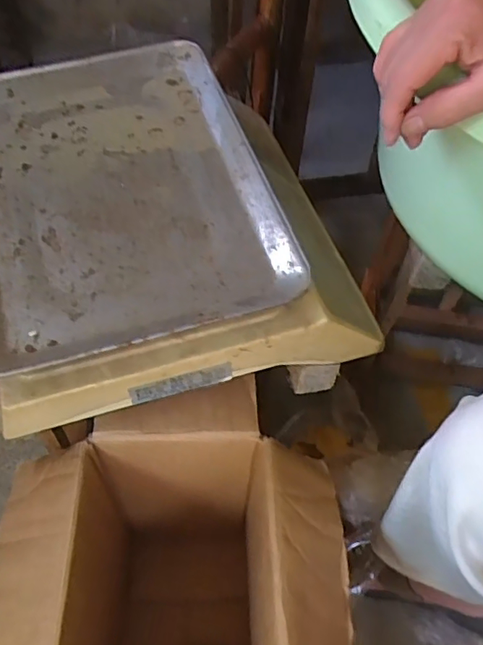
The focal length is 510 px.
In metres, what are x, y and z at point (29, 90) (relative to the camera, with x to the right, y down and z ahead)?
(-0.202, -0.220, 0.498)

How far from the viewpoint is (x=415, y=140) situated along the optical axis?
351mm

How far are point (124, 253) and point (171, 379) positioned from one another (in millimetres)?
103

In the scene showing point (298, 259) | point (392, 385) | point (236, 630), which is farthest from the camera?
point (392, 385)

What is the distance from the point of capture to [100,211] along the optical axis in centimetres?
41.9

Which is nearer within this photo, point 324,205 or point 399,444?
point 399,444

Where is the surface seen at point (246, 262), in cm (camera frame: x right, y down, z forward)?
(0.4, -4.4, 38.7)

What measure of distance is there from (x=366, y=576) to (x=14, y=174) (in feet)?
2.01

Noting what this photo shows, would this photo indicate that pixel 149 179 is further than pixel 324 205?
No

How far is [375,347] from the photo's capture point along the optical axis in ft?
1.46

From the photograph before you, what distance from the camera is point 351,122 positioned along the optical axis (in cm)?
153.6

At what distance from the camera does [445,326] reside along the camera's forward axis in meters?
0.95

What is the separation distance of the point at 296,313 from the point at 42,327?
184 mm

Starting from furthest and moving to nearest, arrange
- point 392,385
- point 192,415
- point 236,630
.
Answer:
1. point 392,385
2. point 236,630
3. point 192,415

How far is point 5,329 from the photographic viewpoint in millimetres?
347

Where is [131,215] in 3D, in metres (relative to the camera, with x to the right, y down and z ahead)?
(-0.089, -0.086, 0.418)

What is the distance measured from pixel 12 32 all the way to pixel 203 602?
4.867ft

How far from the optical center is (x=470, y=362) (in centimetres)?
89.6

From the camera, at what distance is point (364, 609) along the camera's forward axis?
660 millimetres

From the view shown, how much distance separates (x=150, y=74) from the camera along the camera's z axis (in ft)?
1.71

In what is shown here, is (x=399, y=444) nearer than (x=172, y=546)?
No

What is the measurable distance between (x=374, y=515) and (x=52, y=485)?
1.422ft

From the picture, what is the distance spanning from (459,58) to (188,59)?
296mm
